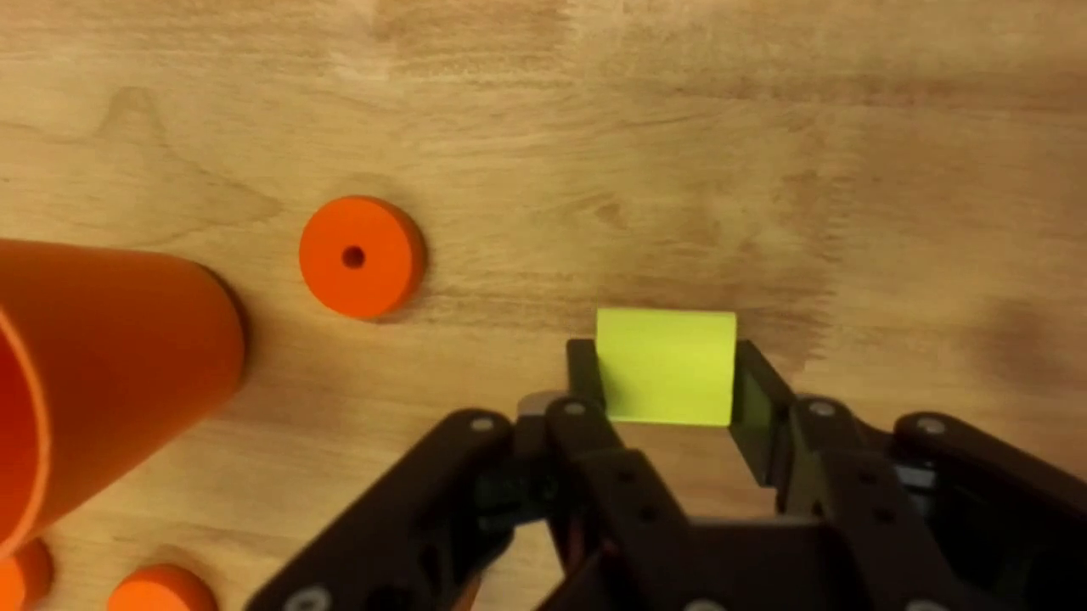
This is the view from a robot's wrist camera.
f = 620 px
Question: Would sliding the orange disc at pixel 360,251 rightward in the image start closing the horizontal gap to the yellow block at pixel 666,349?
Answer: yes

Question: After mirroring the image left-to-right, would the orange disc at pixel 360,251 sit to the left or right of the yellow block at pixel 666,349?
Answer: right

